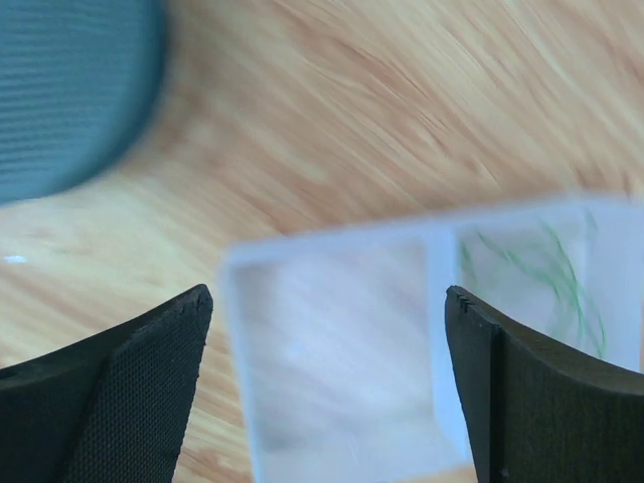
Q1. How far is the point at 338,119 from where the picture was taken? Answer in a sentence.
A1. From where the picture was taken, the point at 338,119 is about 29.6 centimetres away.

Q2. The point at 487,163 — depth? Answer in a sentence.
A2. The distance from the camera to the point at 487,163 is 31.9 centimetres.

Q3. Which lies at a shorter distance from the camera: the point at 137,137 or the point at 409,219? Answer in a sentence.
A3. The nearer to the camera, of the point at 137,137 and the point at 409,219, is the point at 137,137.

Q4. How far into the scene is the point at 381,48, counting from the camera? Answer in a sentence.
A4. Measured from the camera, the point at 381,48 is 29.1 centimetres away.

Q5. Tell me the distance from the camera to the point at 314,418. Answer in a sentence.
A5. The point at 314,418 has a depth from the camera of 34.0 centimetres.

Q6. the depth at the point at 148,297? Answer in a sentence.
A6. Along the camera's viewing axis, the point at 148,297 is 30.2 centimetres out.

Q7. Could you tell me how far apart the point at 487,163 and the point at 137,137 really are? Answer in a sentence.
A7. Between the point at 487,163 and the point at 137,137, the distance is 24.2 centimetres.

